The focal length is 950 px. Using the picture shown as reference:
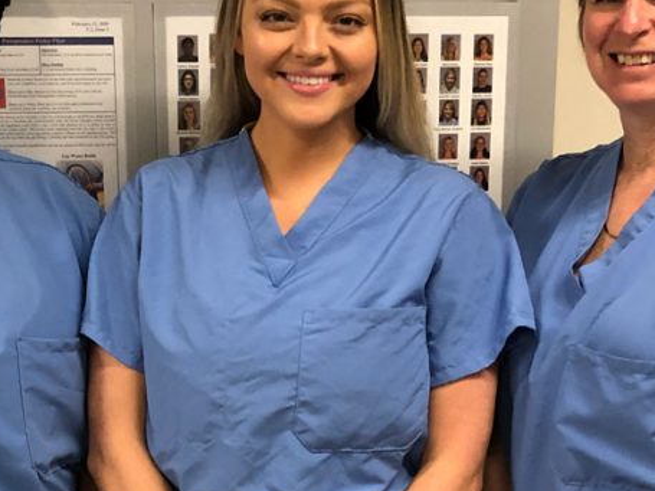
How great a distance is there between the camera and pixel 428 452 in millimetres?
1197

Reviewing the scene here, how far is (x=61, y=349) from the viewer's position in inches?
46.5

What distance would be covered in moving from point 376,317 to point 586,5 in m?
0.48

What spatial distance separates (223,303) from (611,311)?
1.49ft

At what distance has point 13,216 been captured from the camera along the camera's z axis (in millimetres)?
1213

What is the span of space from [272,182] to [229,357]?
0.83ft

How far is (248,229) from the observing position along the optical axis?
119 centimetres

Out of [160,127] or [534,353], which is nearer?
[534,353]

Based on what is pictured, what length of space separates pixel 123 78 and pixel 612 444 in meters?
0.87

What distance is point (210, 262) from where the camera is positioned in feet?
3.82

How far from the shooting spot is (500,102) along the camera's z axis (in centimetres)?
154

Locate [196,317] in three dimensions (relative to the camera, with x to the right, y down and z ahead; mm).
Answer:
(-157, 86, 1128)

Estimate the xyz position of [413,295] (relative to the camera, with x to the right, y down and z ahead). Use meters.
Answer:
(0.10, 0.06, 1.16)

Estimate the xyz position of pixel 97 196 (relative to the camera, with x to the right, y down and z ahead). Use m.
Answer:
(-0.36, -0.08, 1.47)

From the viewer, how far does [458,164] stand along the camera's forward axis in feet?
5.07

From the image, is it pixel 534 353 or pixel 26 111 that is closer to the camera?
pixel 534 353

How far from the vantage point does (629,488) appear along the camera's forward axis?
1154 mm

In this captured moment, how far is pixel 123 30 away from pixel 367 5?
45cm

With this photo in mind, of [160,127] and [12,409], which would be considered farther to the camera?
[160,127]

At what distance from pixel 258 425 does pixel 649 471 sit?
46cm

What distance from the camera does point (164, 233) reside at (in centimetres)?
120
